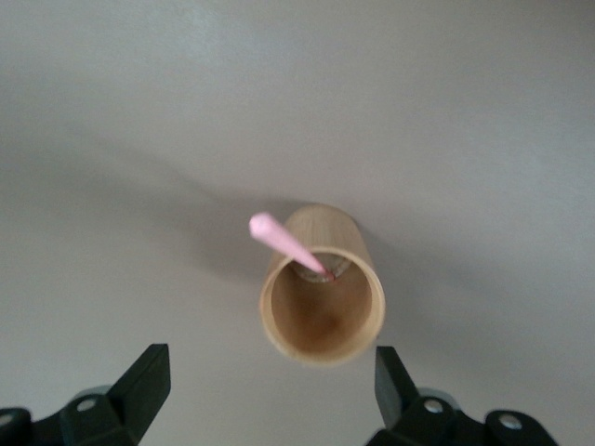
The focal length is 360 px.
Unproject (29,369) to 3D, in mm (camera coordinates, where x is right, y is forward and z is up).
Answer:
(-309, 407, -166)

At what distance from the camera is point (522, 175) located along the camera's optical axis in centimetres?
32.4

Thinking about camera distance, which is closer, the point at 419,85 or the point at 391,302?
the point at 419,85

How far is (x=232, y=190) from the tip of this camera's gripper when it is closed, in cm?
20.6

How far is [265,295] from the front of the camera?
0.776ft

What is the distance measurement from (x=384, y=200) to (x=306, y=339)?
151mm

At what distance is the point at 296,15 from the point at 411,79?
0.364 ft

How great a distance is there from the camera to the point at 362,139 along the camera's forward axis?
32.2cm

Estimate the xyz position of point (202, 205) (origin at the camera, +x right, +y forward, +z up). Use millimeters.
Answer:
(-94, 346, 18)

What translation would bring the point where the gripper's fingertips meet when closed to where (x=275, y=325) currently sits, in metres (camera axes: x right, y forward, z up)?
(-0.005, 0.077, -0.008)

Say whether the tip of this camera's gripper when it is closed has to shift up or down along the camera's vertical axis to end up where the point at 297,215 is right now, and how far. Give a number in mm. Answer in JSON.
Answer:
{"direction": "up", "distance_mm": 68}

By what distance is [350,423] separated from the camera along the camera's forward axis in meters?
0.408

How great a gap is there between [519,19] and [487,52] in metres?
0.033

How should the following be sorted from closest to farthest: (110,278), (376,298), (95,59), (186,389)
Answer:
(376,298)
(95,59)
(110,278)
(186,389)

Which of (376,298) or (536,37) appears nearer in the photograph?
(376,298)

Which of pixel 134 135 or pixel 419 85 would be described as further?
pixel 134 135

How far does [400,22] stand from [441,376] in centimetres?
35.1

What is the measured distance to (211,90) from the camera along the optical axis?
0.317 metres

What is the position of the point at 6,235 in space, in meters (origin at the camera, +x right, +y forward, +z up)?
(-0.299, 0.363, -0.011)

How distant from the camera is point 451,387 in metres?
0.389

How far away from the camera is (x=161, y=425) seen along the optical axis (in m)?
0.421

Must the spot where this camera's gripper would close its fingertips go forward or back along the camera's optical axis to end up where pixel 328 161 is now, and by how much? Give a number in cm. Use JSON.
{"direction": "forward", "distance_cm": 16.5}

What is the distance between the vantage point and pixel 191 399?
409 millimetres

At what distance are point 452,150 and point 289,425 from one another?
13.62 inches

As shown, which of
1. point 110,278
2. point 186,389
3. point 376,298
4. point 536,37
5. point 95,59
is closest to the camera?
point 376,298

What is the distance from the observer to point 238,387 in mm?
402

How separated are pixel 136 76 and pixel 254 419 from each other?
0.381 metres
